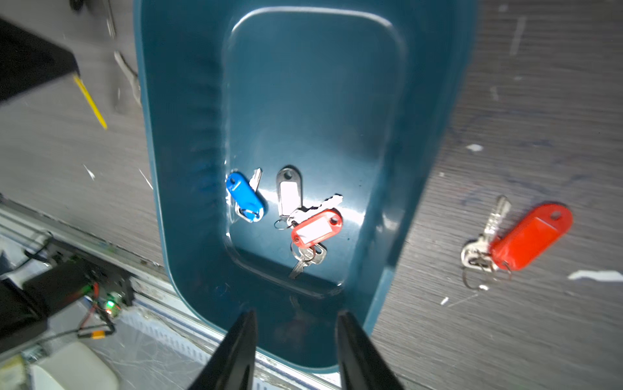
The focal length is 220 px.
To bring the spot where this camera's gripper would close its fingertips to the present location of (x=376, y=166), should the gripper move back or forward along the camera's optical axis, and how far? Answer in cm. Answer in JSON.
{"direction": "forward", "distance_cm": 6.6}

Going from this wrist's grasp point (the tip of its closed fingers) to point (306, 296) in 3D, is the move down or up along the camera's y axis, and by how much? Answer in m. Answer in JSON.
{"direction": "down", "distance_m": 0.042}

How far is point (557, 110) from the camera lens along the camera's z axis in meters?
0.119

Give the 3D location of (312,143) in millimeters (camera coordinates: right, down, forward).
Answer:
(8, -38, 171)

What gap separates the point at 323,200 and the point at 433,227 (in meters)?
0.085

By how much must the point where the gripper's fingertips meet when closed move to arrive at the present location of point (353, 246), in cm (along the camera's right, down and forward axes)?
(4.3, -1.0, 9.4)

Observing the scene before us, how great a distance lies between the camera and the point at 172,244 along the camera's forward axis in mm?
172

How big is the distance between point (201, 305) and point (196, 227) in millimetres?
63

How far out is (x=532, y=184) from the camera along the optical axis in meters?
0.133

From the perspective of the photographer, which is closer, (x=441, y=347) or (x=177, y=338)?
(x=441, y=347)

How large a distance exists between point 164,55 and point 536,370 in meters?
0.335

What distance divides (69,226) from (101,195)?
0.427 ft

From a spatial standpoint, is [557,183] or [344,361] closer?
[344,361]

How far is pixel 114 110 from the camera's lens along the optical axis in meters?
0.242

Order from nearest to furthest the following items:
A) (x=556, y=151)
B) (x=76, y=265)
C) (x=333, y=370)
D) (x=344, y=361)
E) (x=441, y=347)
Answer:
1. (x=344, y=361)
2. (x=556, y=151)
3. (x=333, y=370)
4. (x=441, y=347)
5. (x=76, y=265)

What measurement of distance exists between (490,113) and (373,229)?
9.9cm

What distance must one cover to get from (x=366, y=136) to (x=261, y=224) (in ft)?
0.409

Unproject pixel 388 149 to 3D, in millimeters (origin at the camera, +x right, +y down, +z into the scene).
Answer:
(60, -30, 153)

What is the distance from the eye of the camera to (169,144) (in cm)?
14.8

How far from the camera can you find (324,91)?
0.512 ft

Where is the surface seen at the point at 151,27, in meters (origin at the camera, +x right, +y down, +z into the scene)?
(-0.081, -0.084, 0.117)

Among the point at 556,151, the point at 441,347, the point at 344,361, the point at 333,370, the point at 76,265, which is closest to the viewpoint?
the point at 344,361

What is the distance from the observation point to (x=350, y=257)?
194 mm

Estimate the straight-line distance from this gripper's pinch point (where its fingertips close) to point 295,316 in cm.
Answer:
11.9

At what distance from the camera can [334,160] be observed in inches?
6.70

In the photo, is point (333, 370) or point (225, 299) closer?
point (333, 370)

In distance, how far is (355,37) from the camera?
138mm
